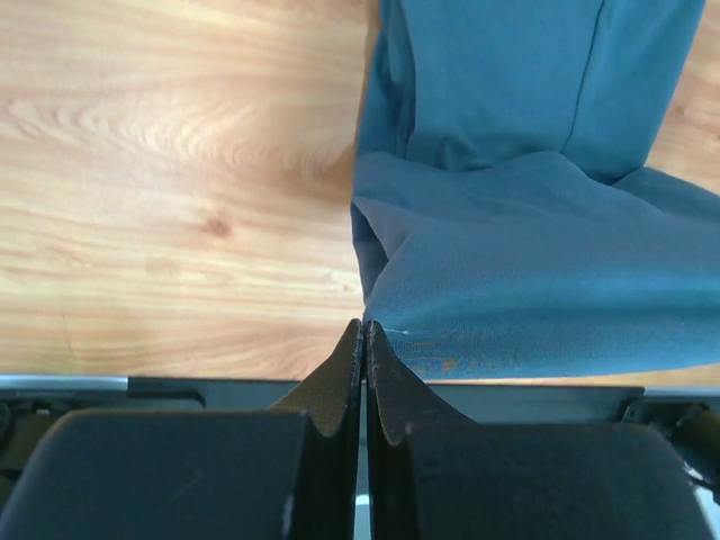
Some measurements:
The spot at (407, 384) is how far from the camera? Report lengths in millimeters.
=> 92 millimeters.
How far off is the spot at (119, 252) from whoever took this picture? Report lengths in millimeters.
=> 278 millimeters.
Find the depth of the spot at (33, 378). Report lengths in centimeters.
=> 29.1 centimeters.
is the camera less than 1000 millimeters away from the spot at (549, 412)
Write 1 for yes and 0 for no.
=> 1
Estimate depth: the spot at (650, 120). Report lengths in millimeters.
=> 329 millimeters.
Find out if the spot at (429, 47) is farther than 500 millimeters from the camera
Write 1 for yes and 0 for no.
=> 0
